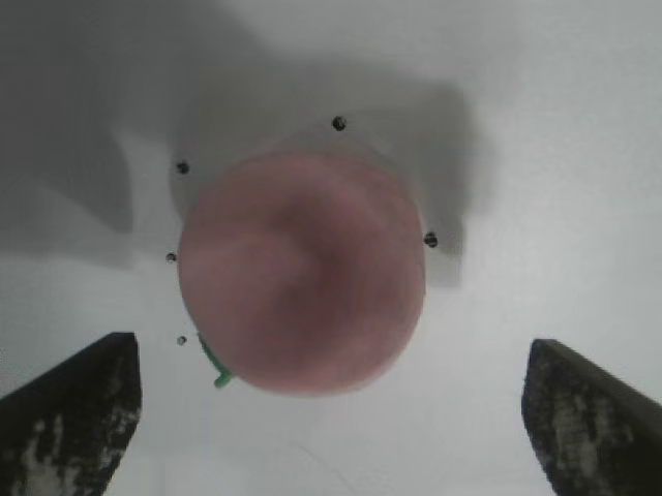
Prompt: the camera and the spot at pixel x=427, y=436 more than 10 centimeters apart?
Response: yep

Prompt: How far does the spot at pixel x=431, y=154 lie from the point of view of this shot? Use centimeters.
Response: 15.2 centimeters

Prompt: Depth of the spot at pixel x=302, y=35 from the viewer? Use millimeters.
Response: 145 millimeters

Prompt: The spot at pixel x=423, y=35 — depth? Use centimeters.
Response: 14.3 centimeters

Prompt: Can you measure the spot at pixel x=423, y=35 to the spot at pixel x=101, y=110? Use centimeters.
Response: 9.3 centimeters

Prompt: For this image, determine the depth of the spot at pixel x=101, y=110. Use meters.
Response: 0.153 meters

